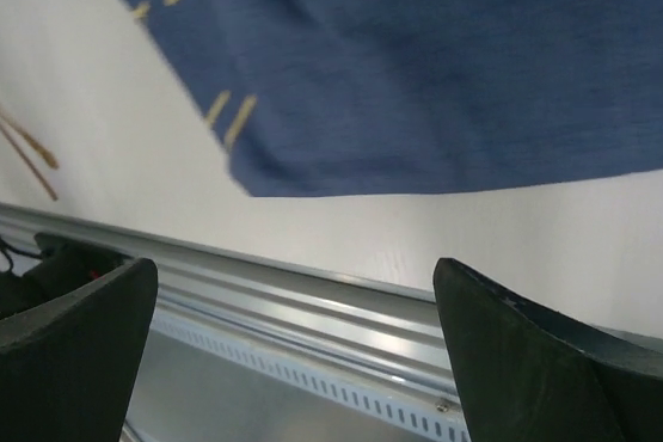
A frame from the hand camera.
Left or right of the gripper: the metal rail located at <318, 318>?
Right.

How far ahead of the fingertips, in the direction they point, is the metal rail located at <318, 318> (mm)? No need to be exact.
94 mm forward.

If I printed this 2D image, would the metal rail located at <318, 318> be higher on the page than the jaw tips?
No.

